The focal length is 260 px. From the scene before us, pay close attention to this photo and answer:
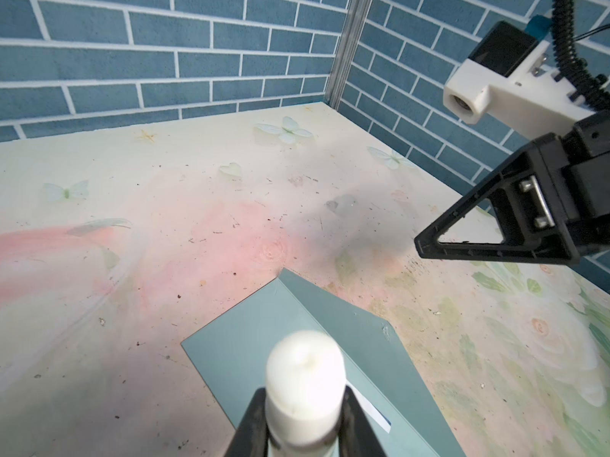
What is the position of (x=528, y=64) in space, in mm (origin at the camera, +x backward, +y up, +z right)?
(-181, 100, 147)

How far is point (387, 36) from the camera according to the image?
24.30 inches

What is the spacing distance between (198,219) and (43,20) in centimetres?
27.5

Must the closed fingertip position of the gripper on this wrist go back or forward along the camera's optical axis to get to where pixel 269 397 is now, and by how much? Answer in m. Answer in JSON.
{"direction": "back", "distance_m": 0.024}

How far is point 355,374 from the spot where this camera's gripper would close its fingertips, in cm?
16.6

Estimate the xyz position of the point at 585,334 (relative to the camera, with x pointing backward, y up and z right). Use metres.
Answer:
(-0.360, -0.141, 0.400)

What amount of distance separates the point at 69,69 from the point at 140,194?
0.624ft

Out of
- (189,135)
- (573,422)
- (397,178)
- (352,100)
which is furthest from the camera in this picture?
(352,100)

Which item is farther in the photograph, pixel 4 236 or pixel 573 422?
pixel 573 422

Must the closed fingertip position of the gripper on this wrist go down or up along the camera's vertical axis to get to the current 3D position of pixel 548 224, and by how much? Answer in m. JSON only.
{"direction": "up", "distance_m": 0.060}

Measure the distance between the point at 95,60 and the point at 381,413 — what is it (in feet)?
1.732

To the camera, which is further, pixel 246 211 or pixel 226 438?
pixel 246 211

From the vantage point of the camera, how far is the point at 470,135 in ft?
1.863

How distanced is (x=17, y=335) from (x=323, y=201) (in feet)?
1.146

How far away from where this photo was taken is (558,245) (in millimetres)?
147

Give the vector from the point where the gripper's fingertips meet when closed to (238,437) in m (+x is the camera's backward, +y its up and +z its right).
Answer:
(0.024, 0.005, -0.016)

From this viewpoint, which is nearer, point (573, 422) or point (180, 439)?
point (180, 439)

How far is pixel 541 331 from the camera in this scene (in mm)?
340

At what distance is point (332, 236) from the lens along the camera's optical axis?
35.8cm

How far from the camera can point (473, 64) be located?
195 millimetres

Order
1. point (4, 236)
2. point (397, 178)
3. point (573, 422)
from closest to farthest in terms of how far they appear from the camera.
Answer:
point (4, 236), point (573, 422), point (397, 178)

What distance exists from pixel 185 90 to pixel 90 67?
0.446 feet

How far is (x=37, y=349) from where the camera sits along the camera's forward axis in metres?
0.184

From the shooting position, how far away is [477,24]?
1.670 feet

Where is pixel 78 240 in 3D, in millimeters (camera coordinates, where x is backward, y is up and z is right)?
(-255, -12, -229)

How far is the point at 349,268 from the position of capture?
1.062 feet
